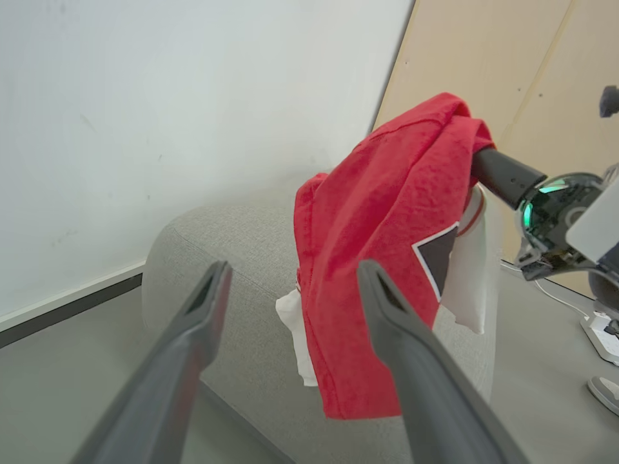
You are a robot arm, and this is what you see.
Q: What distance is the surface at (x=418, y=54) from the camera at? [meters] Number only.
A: 1.539
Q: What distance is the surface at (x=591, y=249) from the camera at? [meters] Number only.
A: 0.164
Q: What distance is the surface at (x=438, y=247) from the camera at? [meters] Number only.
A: 0.203
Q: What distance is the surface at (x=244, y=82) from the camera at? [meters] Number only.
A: 0.840
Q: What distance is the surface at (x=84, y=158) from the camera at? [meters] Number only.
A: 0.567
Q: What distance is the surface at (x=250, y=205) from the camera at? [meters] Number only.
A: 0.590
